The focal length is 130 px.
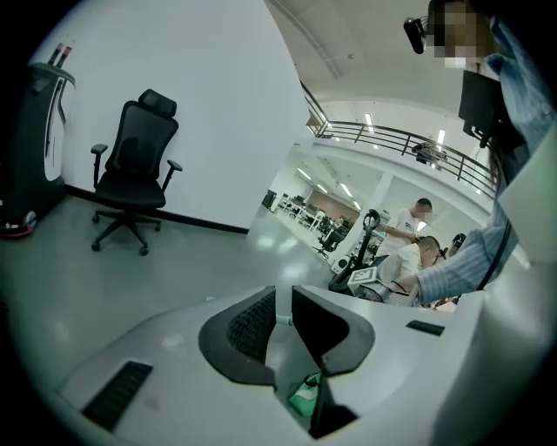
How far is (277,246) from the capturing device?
2.430m

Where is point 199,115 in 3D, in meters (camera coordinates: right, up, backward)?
(-0.791, 1.048, -0.939)

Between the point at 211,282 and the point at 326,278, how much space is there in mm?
1973

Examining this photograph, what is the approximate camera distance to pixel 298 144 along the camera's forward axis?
139.31 inches

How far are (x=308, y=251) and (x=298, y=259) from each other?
2.729 ft

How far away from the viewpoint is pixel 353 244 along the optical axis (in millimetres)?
2467

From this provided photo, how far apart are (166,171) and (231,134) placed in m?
0.787

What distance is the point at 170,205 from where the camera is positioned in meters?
1.212

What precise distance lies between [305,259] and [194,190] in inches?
87.16

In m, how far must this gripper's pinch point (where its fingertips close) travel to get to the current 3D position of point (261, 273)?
1.461

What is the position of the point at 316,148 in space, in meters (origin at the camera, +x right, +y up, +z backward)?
(1.053, 2.253, -3.583)

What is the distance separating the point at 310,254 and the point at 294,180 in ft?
11.709

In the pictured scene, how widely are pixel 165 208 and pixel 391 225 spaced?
265.7 cm

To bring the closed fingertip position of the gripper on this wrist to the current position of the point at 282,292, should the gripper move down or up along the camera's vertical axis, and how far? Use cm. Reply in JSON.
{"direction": "down", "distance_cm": 69.9}

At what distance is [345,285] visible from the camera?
91.7 cm

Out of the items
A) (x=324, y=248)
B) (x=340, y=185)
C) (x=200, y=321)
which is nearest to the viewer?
(x=200, y=321)

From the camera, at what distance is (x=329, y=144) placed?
10.612 ft

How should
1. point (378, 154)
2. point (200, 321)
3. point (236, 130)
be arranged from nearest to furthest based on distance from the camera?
point (200, 321), point (236, 130), point (378, 154)

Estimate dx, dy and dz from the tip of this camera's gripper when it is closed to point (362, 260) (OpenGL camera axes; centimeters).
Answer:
(62.5, -23.4, -80.3)

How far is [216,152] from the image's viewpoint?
4.076 feet

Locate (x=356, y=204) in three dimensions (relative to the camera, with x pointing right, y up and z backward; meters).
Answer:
(3.318, 0.840, -5.332)

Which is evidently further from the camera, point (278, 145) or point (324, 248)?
point (324, 248)

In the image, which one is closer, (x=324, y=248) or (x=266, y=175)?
(x=266, y=175)

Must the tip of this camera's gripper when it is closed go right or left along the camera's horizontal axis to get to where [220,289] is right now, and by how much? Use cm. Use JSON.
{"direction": "left", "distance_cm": 50.3}

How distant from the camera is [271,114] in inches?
52.00

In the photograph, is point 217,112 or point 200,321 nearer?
point 200,321

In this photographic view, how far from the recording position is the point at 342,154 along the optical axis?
303.6cm
